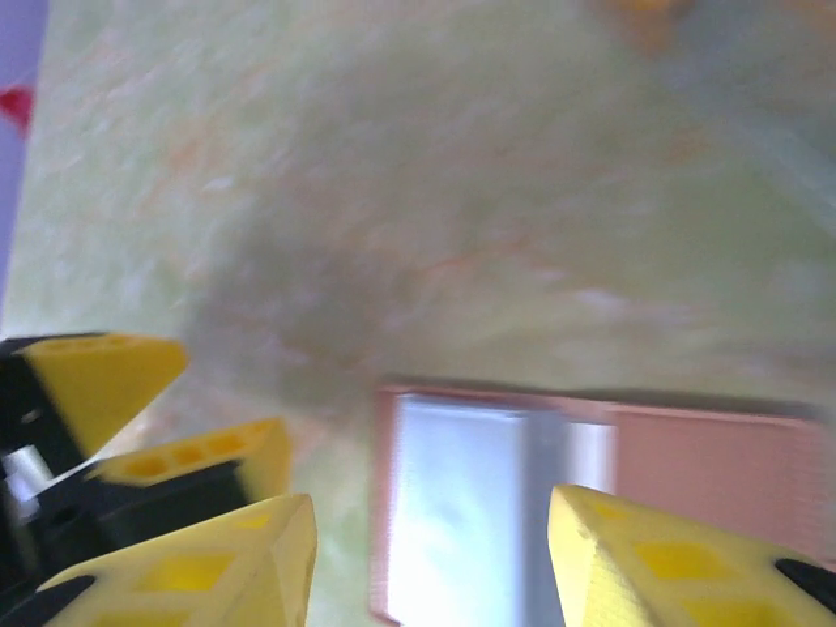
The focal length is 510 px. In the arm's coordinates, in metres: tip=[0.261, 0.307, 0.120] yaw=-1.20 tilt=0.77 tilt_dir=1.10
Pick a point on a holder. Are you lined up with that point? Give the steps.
Holder: at (470, 503)
Spot straight below the gripper: (590, 440)
Gap right in the picture ≈ -0.044 m
Gap up in the picture ≈ -0.025 m
Picture right, in the arm's axes = (cos(yaw), sin(yaw)) = (cos(-1.20), sin(-1.20)) = (0.362, -0.932)
Picture up, in the arm's axes = (-sin(yaw), cos(yaw)) = (0.932, 0.362)
Move = gap right * picture right + gap up * picture up = -0.044 * (0.362, -0.932) + (-0.025) * (0.932, 0.362) = (-0.039, 0.032) m
Goal = tip + move = (0.261, 0.307) + (-0.039, 0.032) = (0.222, 0.339) m
Length of the move = sqrt((-0.039)^2 + 0.032^2) = 0.050 m
Lined up (within 0.02 m)? 0.050 >= 0.02, so no
